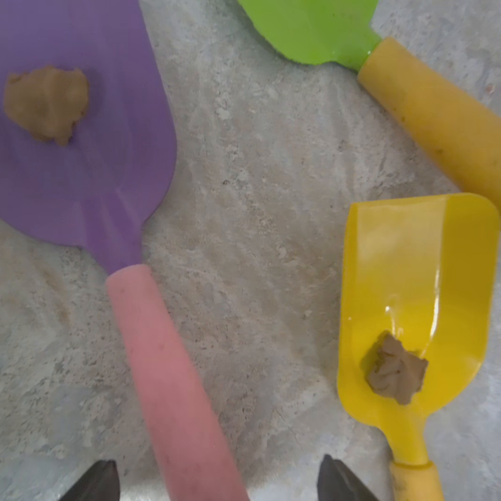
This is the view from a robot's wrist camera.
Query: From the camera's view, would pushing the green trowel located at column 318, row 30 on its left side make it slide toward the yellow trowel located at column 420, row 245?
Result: Yes.
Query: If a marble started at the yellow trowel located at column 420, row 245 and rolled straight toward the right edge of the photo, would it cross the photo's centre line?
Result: No.
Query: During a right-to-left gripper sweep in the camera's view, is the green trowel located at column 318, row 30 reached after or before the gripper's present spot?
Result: Before.
